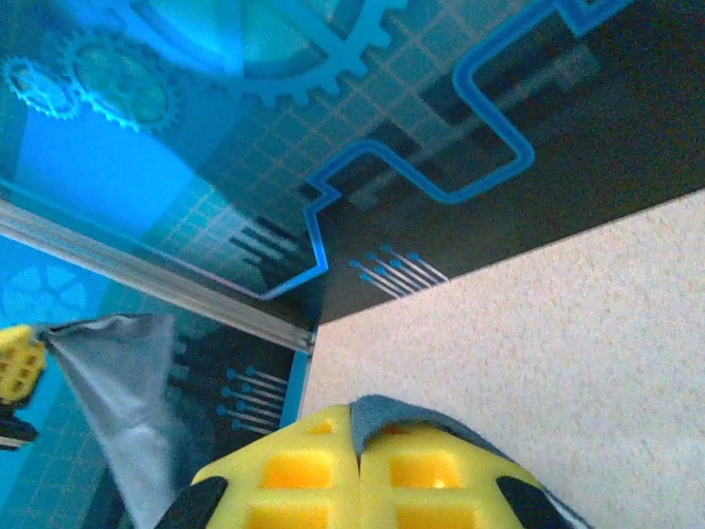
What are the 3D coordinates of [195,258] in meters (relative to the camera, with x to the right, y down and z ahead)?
(-0.283, -0.019, 0.768)

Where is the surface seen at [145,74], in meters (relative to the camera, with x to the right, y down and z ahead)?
(-0.215, -0.201, 0.441)

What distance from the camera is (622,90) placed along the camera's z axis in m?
0.378

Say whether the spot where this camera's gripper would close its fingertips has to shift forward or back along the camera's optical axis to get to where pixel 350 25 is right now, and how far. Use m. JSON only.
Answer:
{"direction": "forward", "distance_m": 0.274}

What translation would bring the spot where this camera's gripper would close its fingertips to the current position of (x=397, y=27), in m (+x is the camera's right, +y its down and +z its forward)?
(0.035, -0.239, 0.269)

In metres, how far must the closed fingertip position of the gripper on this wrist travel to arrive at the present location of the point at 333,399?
0.734

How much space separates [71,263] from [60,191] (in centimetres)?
16.5

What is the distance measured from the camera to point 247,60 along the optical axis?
0.410m

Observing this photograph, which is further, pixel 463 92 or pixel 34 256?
pixel 34 256

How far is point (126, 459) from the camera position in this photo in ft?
1.276

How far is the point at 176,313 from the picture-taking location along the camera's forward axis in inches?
33.45

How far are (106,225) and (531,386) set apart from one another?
68.9 centimetres

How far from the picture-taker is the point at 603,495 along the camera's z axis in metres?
0.407

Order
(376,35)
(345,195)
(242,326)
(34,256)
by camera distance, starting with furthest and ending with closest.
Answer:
(242,326) > (34,256) > (345,195) > (376,35)

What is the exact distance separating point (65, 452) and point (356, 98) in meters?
0.694

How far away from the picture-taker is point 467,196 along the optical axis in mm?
525

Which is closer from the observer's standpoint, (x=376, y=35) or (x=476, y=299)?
(x=376, y=35)

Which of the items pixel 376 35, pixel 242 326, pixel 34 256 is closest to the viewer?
pixel 376 35

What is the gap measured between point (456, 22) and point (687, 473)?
1.410 ft

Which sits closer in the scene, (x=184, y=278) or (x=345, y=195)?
(x=345, y=195)

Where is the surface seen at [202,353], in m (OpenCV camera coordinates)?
(-0.303, 0.168, 0.858)

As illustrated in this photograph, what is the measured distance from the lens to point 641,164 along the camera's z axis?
0.441 metres

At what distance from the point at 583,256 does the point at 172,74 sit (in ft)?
1.681

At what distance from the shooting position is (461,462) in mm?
67

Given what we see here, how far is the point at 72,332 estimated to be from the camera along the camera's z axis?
39.6 cm

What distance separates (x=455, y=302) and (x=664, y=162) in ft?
1.057

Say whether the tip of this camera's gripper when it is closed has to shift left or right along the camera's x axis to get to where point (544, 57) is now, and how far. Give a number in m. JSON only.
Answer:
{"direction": "right", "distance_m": 0.161}
